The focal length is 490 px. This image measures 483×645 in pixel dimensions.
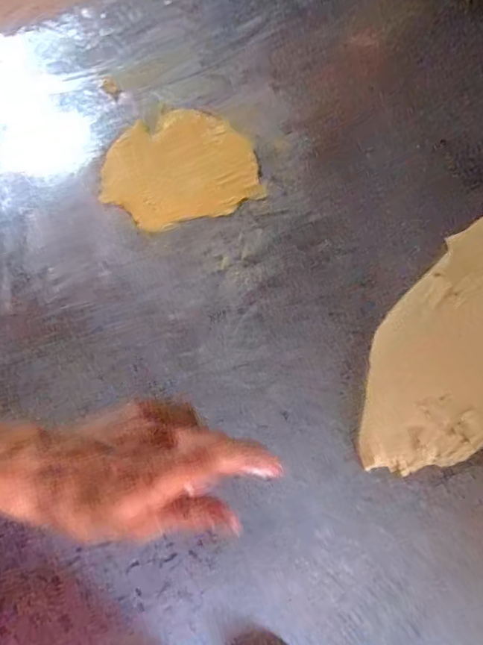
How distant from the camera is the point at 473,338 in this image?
0.36 metres

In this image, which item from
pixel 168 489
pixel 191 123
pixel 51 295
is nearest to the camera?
pixel 168 489

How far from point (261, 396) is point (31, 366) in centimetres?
17.1

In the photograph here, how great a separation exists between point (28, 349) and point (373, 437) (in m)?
0.26

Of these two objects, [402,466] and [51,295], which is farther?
[51,295]

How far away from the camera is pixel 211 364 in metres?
0.36

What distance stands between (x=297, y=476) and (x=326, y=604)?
0.08 meters

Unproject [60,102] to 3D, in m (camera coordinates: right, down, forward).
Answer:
(-0.166, -0.200, 0.451)

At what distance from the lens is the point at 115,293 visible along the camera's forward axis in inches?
15.27

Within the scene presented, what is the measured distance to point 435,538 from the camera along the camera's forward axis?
0.32 m

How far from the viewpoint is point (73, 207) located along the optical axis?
1.324 ft

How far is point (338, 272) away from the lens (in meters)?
0.39

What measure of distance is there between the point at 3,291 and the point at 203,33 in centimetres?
30.7

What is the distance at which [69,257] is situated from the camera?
1.292 ft

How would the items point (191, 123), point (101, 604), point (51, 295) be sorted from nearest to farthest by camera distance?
point (101, 604), point (51, 295), point (191, 123)

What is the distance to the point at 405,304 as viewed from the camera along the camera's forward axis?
0.37 metres

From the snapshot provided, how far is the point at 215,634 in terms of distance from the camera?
307 mm

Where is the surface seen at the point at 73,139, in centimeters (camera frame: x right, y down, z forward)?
(-14.6, -15.9, 43.0)

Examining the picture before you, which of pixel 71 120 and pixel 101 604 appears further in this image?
pixel 71 120

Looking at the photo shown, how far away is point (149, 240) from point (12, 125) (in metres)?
0.18

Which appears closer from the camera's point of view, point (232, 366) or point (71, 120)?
point (232, 366)

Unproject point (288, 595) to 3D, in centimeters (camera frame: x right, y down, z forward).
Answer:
(3.0, 17.3, 31.3)

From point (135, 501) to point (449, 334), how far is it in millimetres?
246
